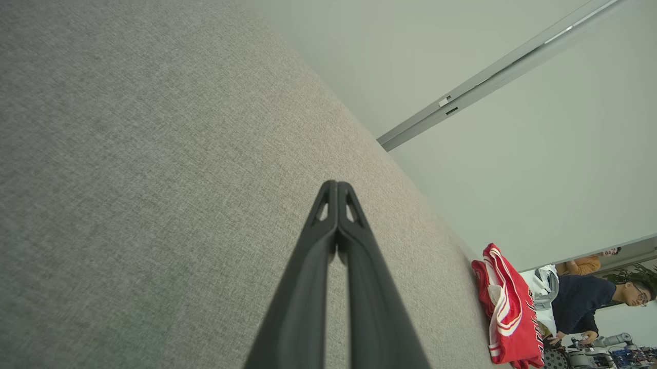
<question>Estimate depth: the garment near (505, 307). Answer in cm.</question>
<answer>39.3 centimetres</answer>
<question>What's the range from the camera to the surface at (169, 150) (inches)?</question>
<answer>6.1 inches</answer>
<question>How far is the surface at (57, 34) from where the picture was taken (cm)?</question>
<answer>13.4 centimetres</answer>
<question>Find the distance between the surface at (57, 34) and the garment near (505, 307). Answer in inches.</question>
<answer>23.1 inches</answer>
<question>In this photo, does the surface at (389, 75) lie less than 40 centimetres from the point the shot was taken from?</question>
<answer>nope</answer>
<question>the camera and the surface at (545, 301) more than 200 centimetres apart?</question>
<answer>nope</answer>
